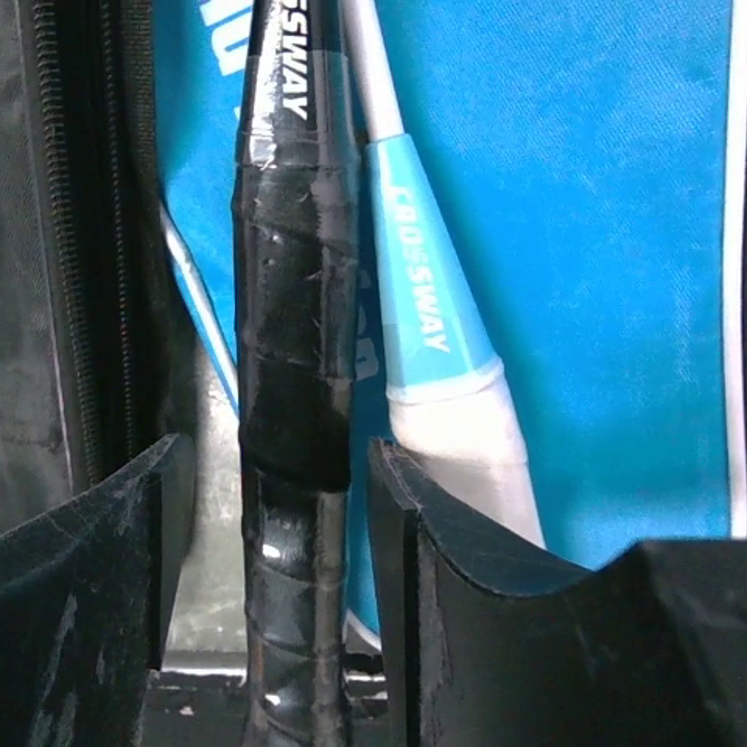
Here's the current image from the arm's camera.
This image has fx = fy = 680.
sideways offset of the thin black racket shaft @ (x=296, y=185) from fingertips (cm; positive means right)	+0.4
fingertips → the blue cover @ (x=567, y=94) (cm)	9.2
gripper advance to level with the thin black racket shaft @ (x=296, y=185) (cm)	2.1
